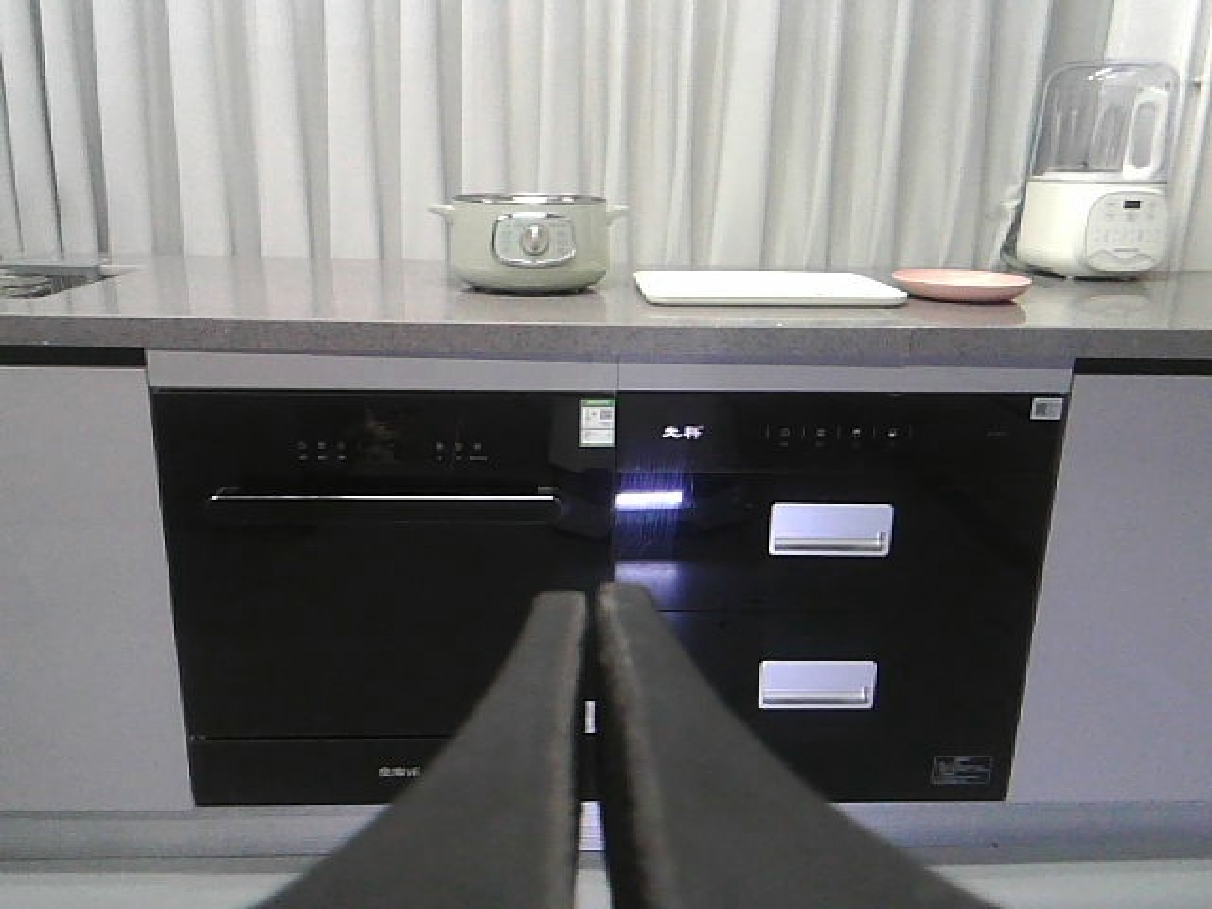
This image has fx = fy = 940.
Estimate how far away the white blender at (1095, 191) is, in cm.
161.6
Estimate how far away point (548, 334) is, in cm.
117.4
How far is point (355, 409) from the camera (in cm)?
120.1
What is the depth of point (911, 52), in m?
1.71
